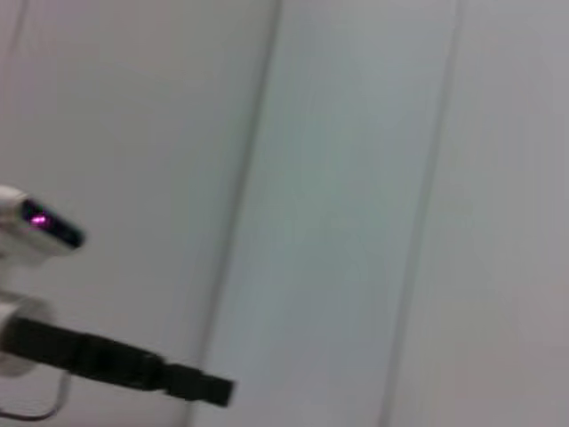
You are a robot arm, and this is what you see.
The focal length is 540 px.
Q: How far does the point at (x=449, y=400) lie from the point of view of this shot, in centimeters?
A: 47.0 cm
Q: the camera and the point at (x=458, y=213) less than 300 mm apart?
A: no
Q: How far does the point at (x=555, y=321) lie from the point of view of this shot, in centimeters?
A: 41.6 cm
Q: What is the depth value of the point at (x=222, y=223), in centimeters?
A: 89.4 cm
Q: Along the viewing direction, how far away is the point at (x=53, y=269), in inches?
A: 29.2 in
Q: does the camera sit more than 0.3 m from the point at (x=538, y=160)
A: yes
